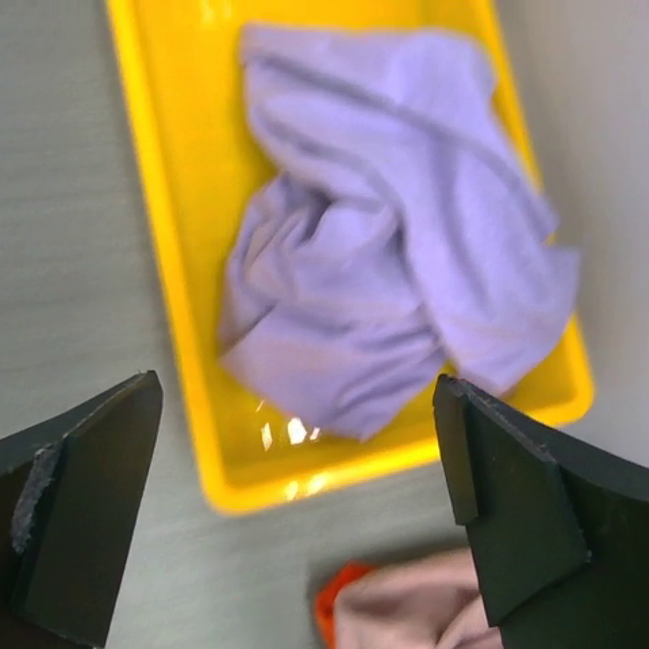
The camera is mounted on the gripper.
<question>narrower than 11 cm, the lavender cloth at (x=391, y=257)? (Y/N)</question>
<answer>N</answer>
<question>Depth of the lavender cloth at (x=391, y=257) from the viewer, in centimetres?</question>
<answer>31.9 cm</answer>
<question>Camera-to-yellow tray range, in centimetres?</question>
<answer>36.5 cm</answer>
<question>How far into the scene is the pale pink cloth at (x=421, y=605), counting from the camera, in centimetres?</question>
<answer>31.9 cm</answer>
